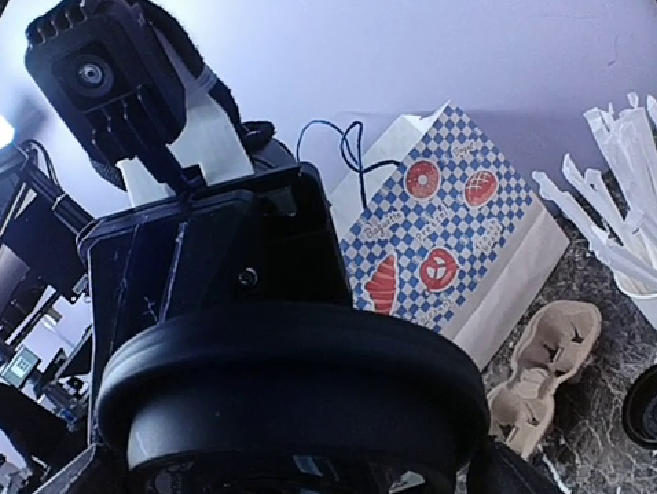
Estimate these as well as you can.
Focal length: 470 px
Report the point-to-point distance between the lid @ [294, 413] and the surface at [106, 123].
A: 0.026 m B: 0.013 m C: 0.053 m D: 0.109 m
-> D
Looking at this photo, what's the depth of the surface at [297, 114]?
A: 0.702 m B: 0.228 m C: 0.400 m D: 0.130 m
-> A
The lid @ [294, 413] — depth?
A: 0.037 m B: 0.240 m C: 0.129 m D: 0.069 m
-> D
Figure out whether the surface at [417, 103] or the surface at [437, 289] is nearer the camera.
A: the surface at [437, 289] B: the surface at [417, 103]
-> A
